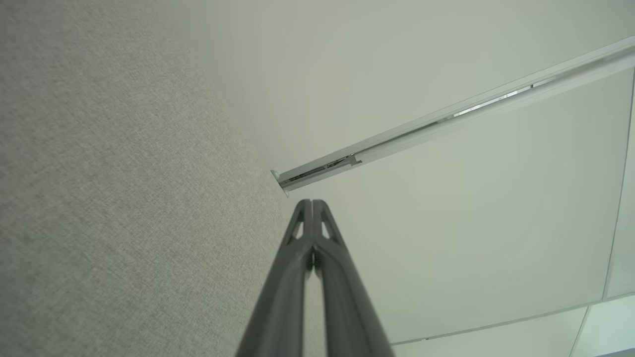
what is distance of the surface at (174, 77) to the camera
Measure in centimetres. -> 27.0 cm
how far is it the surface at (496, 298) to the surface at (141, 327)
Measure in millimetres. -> 1320 mm
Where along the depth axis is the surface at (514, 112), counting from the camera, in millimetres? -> 653 mm
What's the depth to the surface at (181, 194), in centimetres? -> 21.3 cm
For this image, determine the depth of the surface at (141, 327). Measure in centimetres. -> 14.7 cm
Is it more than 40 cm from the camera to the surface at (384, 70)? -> Yes
